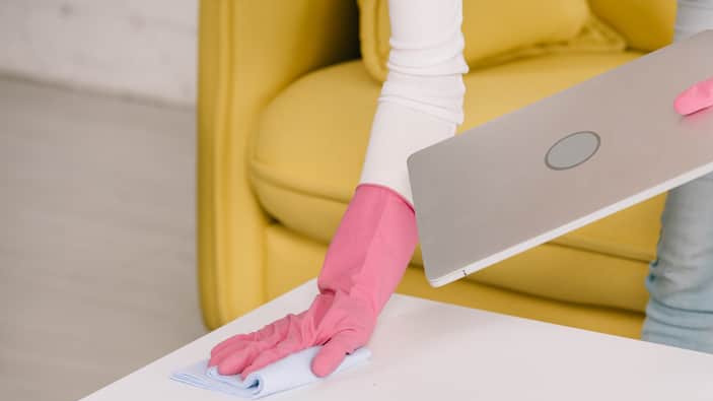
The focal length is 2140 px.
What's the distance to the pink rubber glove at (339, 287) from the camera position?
80.8 in

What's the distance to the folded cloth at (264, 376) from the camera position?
74.3 in

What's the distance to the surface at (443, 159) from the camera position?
79.7 in

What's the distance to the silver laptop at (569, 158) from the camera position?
75.9 in

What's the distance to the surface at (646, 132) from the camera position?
75.1 in

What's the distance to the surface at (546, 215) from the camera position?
73.3 in

